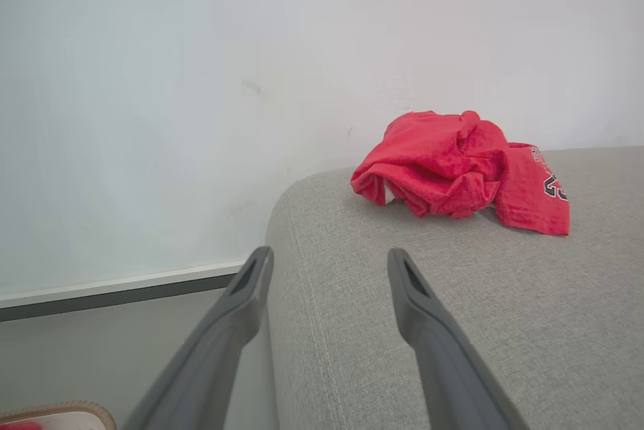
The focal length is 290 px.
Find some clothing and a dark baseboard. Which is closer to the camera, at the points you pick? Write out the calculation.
Clothing: pixel (444, 160), depth ≈ 27.4 cm
Dark baseboard: pixel (102, 300), depth ≈ 63.4 cm
Depths: 27.4 < 63.4
Answer: clothing
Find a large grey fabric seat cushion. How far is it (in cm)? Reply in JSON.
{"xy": [584, 308], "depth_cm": 20.7}
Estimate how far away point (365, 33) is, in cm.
46.8
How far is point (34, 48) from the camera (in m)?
0.375
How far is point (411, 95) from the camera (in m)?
0.546
